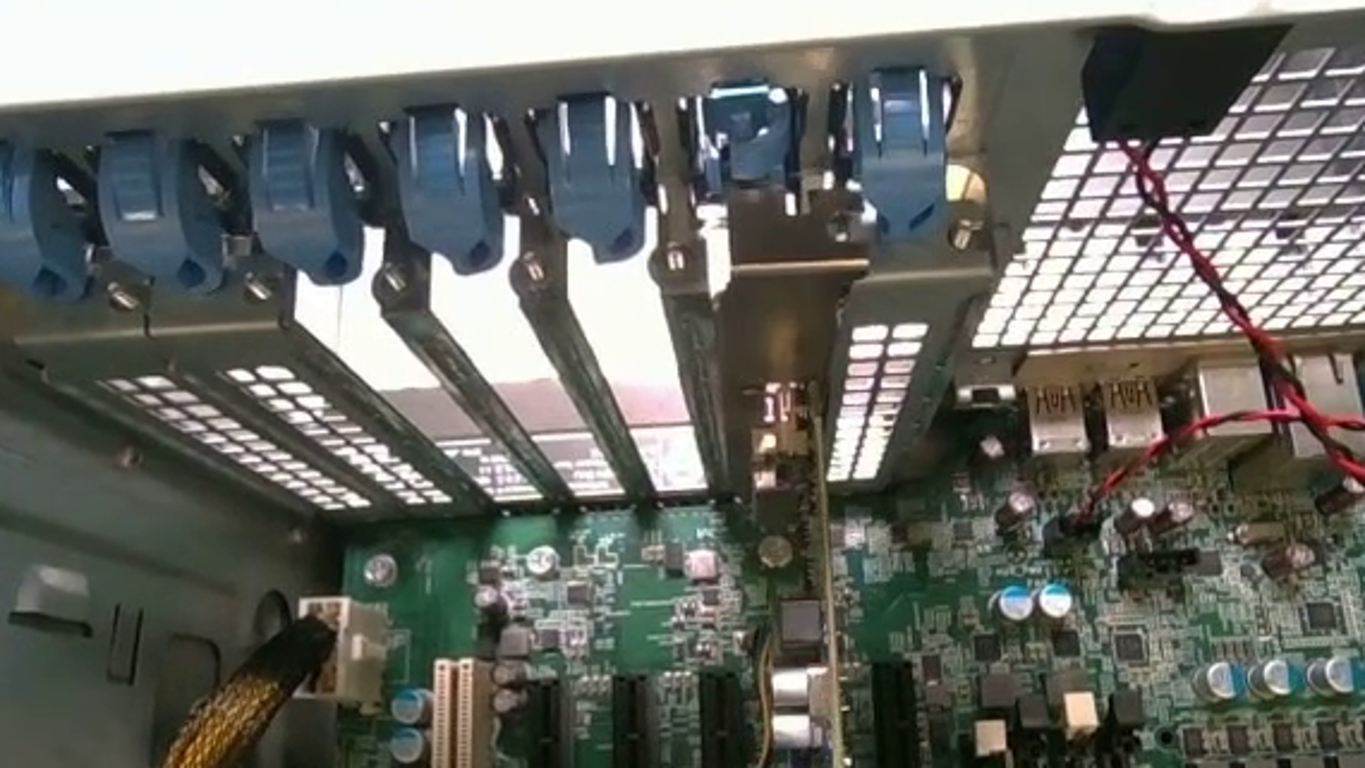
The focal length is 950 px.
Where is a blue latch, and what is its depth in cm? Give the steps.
Position in the image: (307, 223)
Opposite edges: (293, 120), (316, 283)
Size in pixels = sqrt((316 - 293)^2 + (283 - 120)^2) = 165 px
Physical size: about 2.1 cm
Distance = focal length * physical size / size in pixels = 950 * 2.1 / 165 = 12.1 cm
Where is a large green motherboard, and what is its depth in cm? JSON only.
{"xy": [1251, 714], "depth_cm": 21.7}
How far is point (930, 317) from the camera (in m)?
0.144
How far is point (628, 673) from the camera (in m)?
0.227
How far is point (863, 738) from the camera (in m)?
0.222
